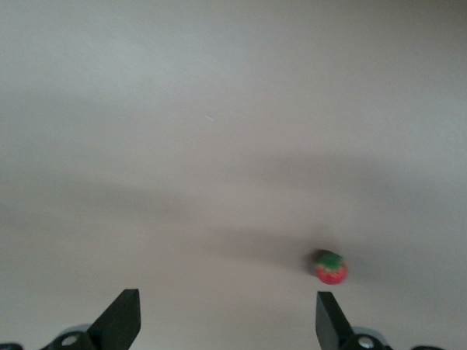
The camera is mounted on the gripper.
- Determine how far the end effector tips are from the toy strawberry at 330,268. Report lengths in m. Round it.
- 0.17 metres
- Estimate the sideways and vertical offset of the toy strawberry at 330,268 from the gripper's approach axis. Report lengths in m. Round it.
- right by 0.09 metres and down by 0.04 metres
